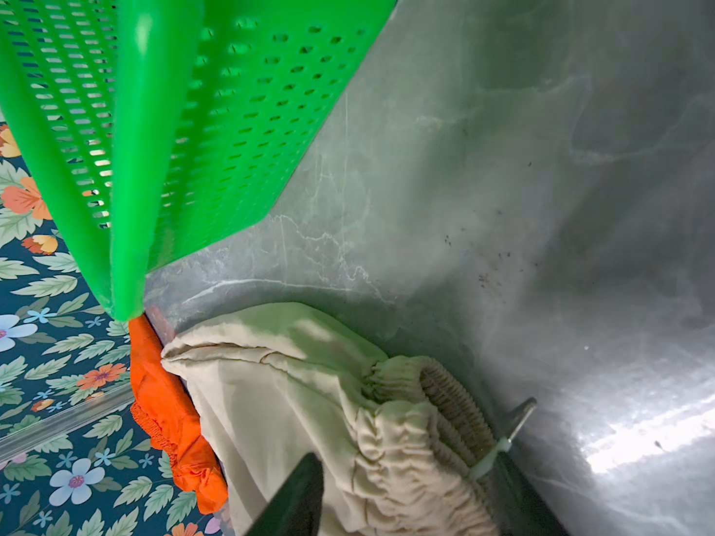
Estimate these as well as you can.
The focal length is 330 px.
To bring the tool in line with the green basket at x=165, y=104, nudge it left.
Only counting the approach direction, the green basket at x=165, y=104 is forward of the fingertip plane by 0.6 in.
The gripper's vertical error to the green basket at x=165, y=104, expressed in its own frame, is 3.5 in up.
